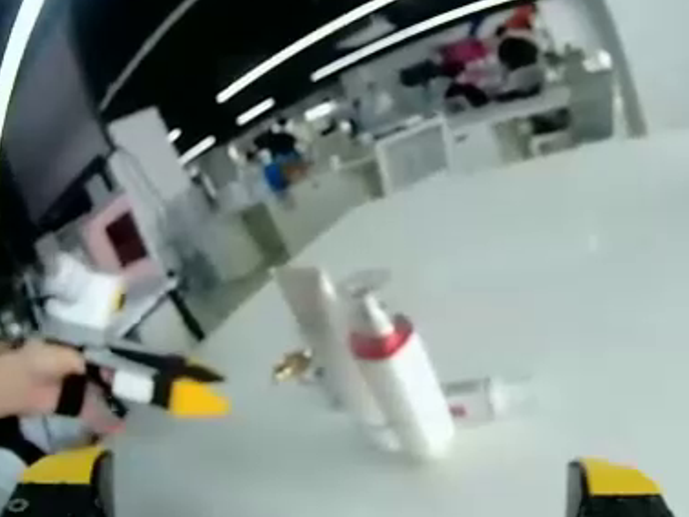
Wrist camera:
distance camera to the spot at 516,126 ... 230.7 cm
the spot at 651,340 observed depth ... 27.3 cm
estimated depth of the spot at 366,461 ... 31.5 cm
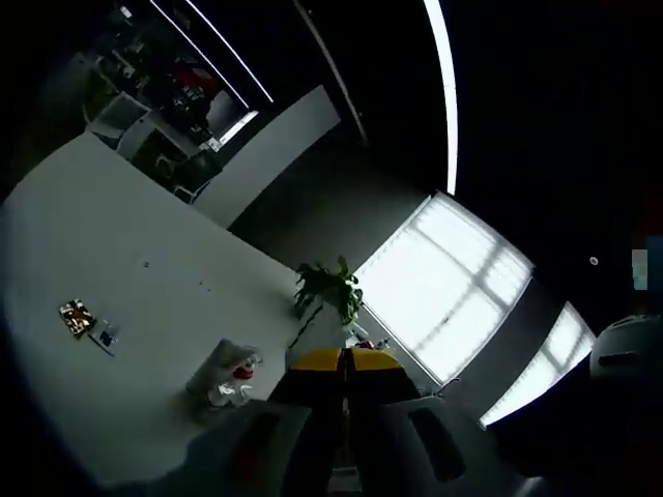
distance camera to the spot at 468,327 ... 199.5 cm
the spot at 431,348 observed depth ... 208.2 cm
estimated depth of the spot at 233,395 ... 25.8 cm
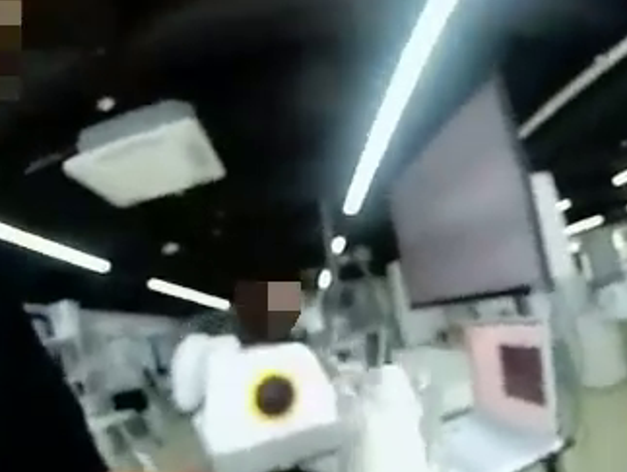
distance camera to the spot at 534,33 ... 235.4 cm
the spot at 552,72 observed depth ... 277.8 cm
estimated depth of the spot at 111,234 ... 444.2 cm
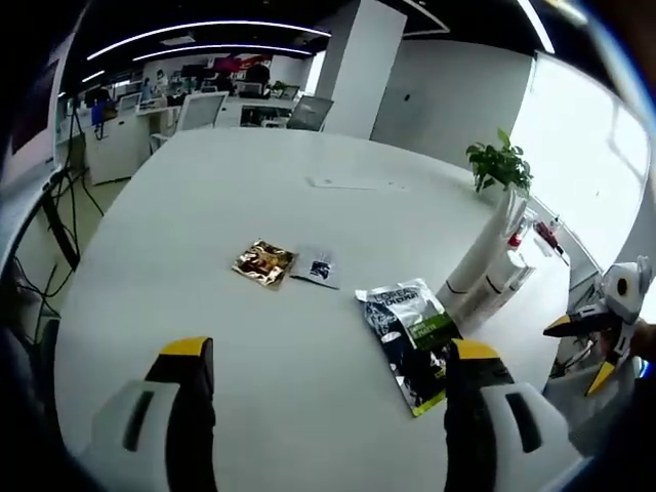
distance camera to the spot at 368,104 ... 242.8 cm
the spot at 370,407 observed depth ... 15.2 cm
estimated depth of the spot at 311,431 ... 12.8 cm
